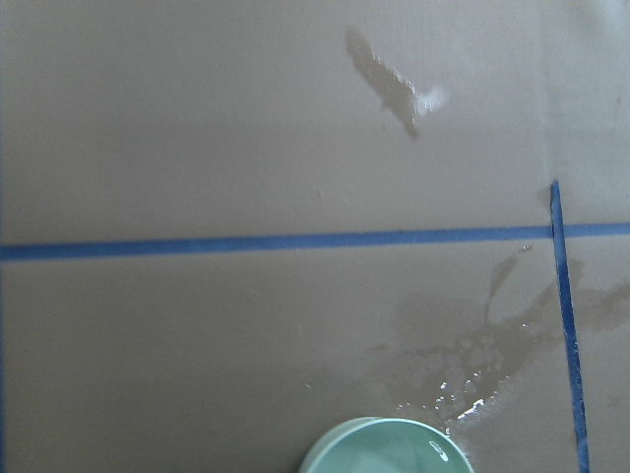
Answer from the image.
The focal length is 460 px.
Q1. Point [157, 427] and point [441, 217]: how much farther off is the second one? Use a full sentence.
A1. The depth of point [441, 217] exceeds that of point [157, 427] by 5.9 cm.

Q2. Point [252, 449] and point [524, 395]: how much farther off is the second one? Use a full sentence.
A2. The depth of point [524, 395] exceeds that of point [252, 449] by 4.8 cm.

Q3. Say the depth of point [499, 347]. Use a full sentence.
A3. The distance between the lens and point [499, 347] is 34.2 cm.

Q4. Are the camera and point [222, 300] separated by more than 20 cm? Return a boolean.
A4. true

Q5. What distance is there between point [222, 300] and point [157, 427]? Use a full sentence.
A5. A string stretched from point [222, 300] to point [157, 427] would measure 8.7 cm.

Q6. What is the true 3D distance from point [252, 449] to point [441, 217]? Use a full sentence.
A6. Point [441, 217] lies at a distance from point [252, 449] of about 20.8 cm.

